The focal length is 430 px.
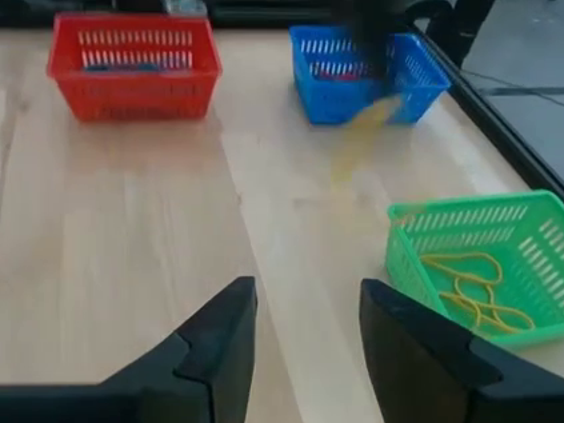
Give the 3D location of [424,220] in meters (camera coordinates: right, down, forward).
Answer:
(0.108, 0.007, 0.332)

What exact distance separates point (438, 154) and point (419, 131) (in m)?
0.039

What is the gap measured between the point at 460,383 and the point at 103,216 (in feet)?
1.063

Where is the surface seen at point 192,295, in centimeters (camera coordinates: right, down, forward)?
(-6.4, 6.0, 30.5)

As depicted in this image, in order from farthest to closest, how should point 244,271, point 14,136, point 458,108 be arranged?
1. point 458,108
2. point 14,136
3. point 244,271

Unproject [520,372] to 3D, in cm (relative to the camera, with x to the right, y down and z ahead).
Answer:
(3.5, 2.4, 6.3)

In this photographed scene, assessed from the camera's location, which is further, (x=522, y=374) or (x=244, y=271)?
(x=244, y=271)

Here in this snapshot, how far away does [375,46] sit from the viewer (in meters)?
0.208

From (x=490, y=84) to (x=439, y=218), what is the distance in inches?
95.53

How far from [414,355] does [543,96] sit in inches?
110.45

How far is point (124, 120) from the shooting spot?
1.378 ft

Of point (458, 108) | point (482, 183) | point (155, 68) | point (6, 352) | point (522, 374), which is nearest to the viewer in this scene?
point (522, 374)

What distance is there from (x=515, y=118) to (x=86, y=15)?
226.4 centimetres

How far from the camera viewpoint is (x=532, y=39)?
2.954 metres

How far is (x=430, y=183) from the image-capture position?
429mm

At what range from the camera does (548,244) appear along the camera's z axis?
13.88 inches

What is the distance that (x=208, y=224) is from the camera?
0.350 metres

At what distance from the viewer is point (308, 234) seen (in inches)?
14.19

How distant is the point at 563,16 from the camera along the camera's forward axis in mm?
3330

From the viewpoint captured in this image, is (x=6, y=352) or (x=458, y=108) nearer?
(x=6, y=352)

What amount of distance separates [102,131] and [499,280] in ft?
1.234

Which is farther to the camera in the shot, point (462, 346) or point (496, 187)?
point (496, 187)

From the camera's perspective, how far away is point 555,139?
212.8 cm
